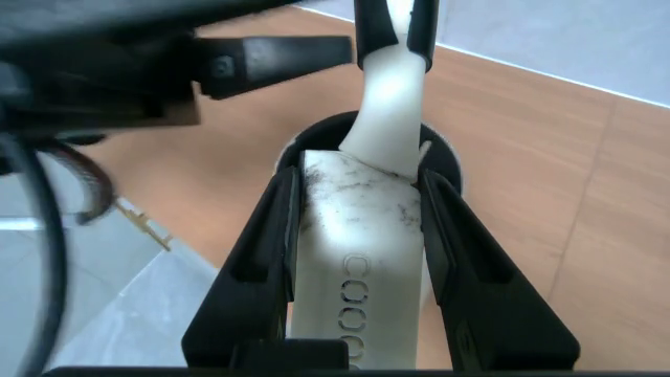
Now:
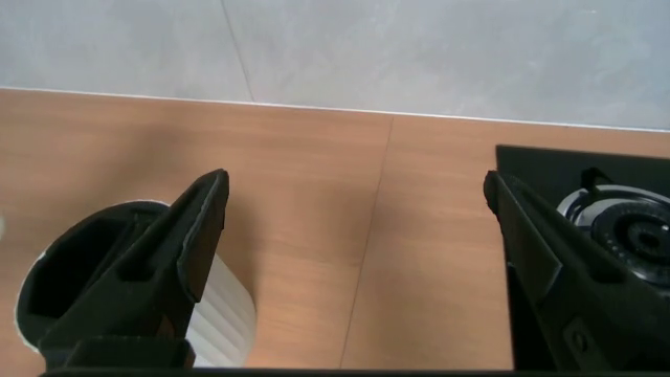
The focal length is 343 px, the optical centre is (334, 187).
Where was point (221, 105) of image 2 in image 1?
hidden
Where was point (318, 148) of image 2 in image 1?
[516, 112]
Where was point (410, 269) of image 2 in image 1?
[628, 281]
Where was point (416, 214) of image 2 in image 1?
[640, 218]
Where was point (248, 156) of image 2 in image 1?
[431, 102]
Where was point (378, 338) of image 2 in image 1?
hidden
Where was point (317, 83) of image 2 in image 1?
[532, 37]
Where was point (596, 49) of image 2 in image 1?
out of view
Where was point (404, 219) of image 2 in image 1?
[622, 220]
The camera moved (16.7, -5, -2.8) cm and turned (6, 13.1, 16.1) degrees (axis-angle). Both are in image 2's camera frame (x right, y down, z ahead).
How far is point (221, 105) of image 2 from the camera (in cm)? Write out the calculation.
In image 1: hidden, so can't triangulate
Depth ~ 83.7 cm
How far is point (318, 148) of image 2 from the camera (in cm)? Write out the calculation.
In image 1: (516, 112)
Lens distortion: small
With the camera's turn undone = (516, 112) rotated by (-6, -13.1, -16.1) degrees = (403, 121)
Shift in x = 403 - 318 = 85 px
Pixels from centre = 403 - 334 = 69 px
Depth = (focal length * move right - pixels from centre * move ahead) / shift = (343 * 16.7 - 69 * (-2.8)) / 85 = (5728.1 - (-193.2)) / 85 = 5921.3 / 85 = 69.7 cm
